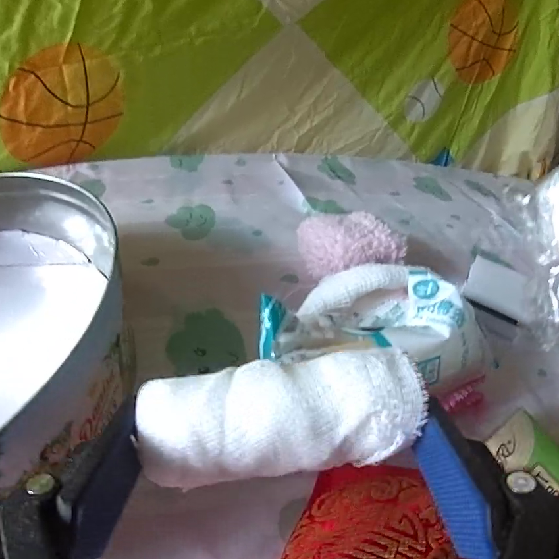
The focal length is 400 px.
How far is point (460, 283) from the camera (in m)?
0.301
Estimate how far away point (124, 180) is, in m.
0.396
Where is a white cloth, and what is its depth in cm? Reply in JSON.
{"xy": [264, 417], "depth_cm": 9.3}
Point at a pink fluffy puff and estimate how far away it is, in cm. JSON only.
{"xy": [333, 242], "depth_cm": 26.4}
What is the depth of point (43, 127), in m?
0.357
